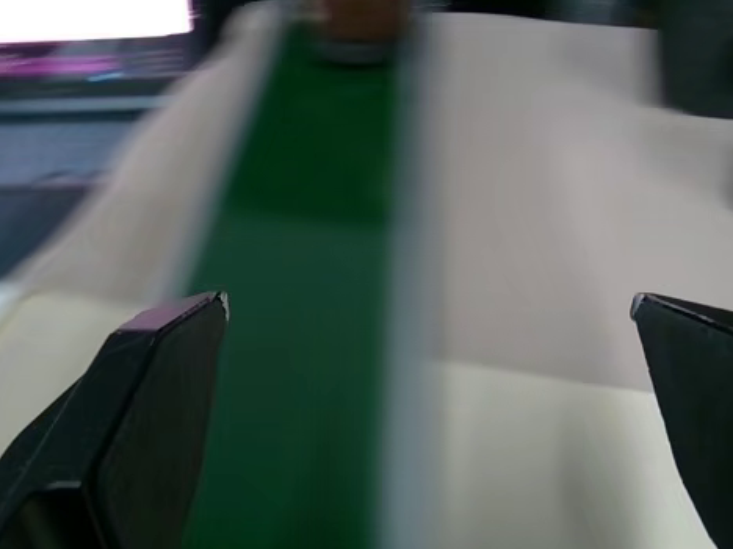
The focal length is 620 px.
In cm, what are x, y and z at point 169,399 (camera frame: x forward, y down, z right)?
(7.6, 1.6, -2.4)

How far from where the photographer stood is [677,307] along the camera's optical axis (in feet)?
0.297

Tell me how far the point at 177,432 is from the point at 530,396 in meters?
0.190

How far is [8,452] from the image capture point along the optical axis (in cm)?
6.5

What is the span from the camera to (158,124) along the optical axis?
1.317 ft

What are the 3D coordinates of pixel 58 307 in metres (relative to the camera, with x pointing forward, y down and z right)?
(0.291, 0.016, -0.145)

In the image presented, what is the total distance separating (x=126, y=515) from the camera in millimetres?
64

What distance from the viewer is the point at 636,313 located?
105mm

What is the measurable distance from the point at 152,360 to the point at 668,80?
44.4 centimetres

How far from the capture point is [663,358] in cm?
9.4

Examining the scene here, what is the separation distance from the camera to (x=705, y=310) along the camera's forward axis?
0.086 meters

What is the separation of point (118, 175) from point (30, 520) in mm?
346

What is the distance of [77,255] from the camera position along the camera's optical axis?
316 mm

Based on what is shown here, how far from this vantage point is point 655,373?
0.316 ft

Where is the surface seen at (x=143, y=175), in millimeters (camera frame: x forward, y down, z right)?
(359, -57, -129)
